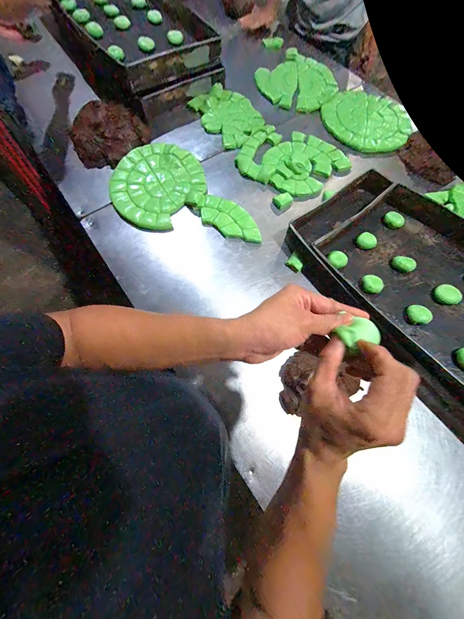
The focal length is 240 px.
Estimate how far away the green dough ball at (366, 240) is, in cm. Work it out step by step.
Opposite edges: (355, 241), (377, 241)
Actual size ≈ 6.1 cm
Size in the image = 377 − 355 = 22 px
Depth = focal length × actual size ÷ size in the image = 240 × 6.1 ÷ 22 = 66.5 cm
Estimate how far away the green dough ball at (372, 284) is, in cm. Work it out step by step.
Opposite edges: (360, 284), (384, 284)
Actual size ≈ 6.1 cm
Size in the image = 384 − 360 = 24 px
Depth = focal length × actual size ÷ size in the image = 240 × 6.1 ÷ 24 = 61.0 cm
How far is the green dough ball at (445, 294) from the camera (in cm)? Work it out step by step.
Opposite edges: (432, 295), (462, 295)
Actual size ≈ 7.4 cm
Size in the image = 462 − 432 = 30 px
Depth = focal length × actual size ÷ size in the image = 240 × 7.4 ÷ 30 = 59.2 cm
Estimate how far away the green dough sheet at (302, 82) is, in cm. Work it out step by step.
Opposite edges: (262, 67), (308, 112)
Actual size ≈ 24.7 cm
Size in the image = √((308 − 262)² + (112 − 67)²) = 64 px
Depth = focal length × actual size ÷ size in the image = 240 × 24.7 ÷ 64 = 92.6 cm
